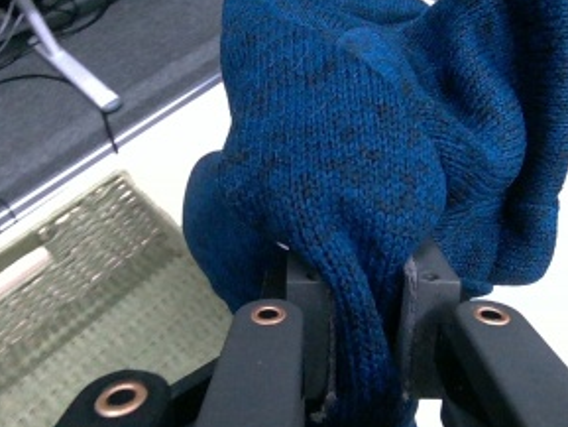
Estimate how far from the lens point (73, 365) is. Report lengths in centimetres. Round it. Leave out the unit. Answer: 40
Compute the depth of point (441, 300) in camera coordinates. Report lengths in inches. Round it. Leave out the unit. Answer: 3
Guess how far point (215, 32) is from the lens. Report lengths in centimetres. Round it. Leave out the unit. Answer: 169
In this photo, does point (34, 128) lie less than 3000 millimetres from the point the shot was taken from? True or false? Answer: True
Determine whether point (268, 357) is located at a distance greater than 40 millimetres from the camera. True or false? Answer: True
